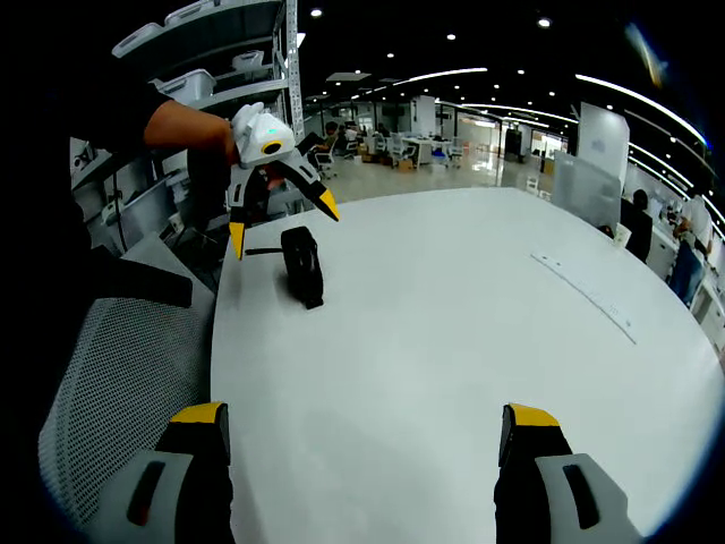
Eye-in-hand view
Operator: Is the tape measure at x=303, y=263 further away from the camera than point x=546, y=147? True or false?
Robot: False
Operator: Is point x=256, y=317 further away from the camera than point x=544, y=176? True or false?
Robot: False
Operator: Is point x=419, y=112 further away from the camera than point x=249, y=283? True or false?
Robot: True
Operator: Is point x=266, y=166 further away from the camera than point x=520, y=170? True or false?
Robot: False
